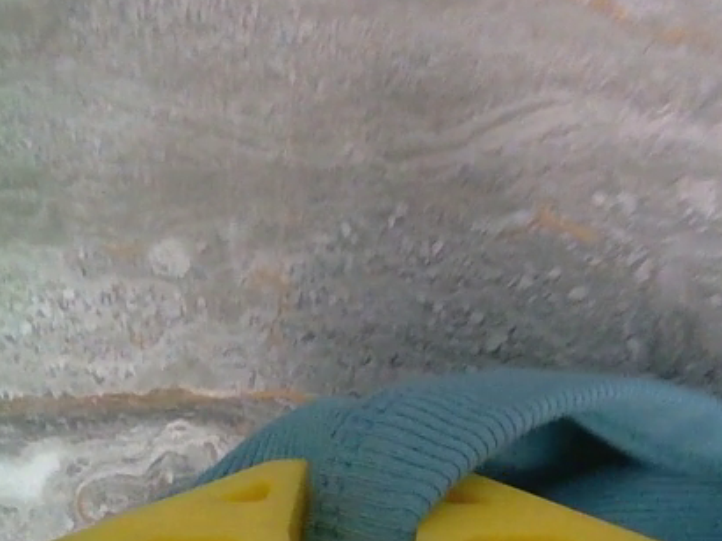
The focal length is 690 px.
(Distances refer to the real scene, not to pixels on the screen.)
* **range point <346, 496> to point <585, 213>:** 10.4 centimeters
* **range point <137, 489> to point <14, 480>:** 3.6 centimeters
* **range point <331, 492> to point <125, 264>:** 10.9 centimeters
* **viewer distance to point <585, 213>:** 16.1 centimeters
